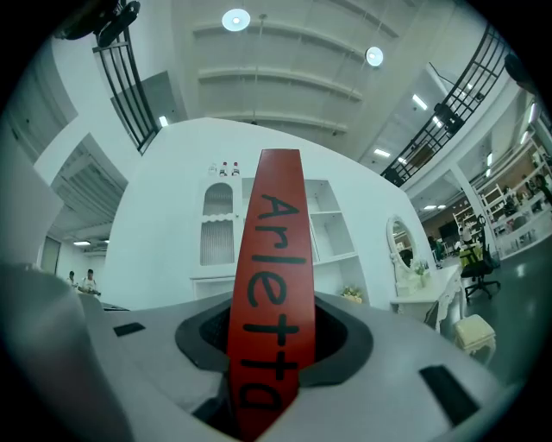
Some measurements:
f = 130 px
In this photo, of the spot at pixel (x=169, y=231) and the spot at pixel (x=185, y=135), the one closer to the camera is the spot at pixel (x=169, y=231).
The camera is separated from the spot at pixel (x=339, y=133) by 484.4 cm.
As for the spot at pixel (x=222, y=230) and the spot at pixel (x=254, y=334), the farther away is the spot at pixel (x=222, y=230).
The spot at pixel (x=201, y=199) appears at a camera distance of 73.8 cm.
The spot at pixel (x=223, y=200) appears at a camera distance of 77.4 cm.
